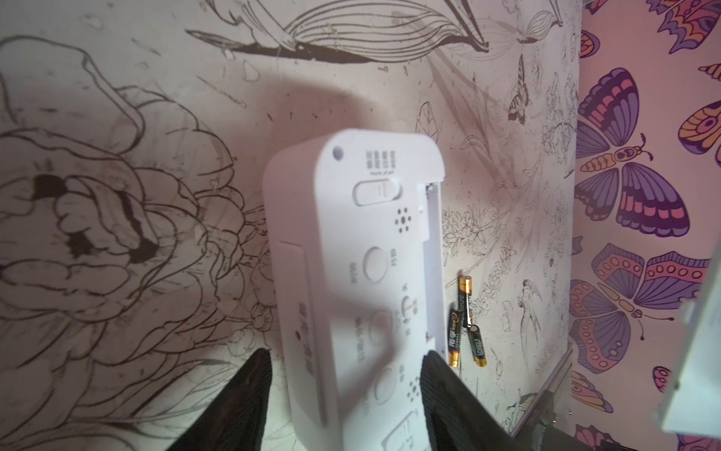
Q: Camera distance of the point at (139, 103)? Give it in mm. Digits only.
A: 85
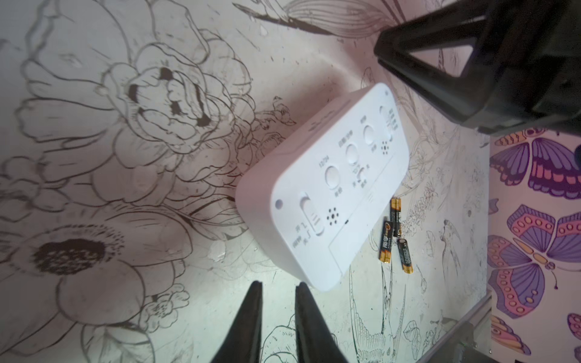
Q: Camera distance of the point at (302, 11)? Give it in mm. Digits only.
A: 166
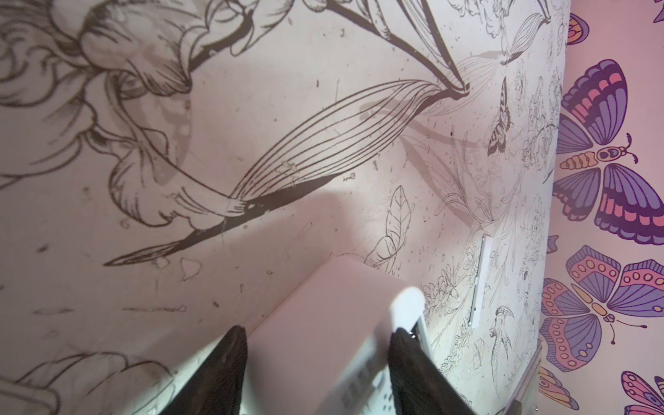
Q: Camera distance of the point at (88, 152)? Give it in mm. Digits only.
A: 69
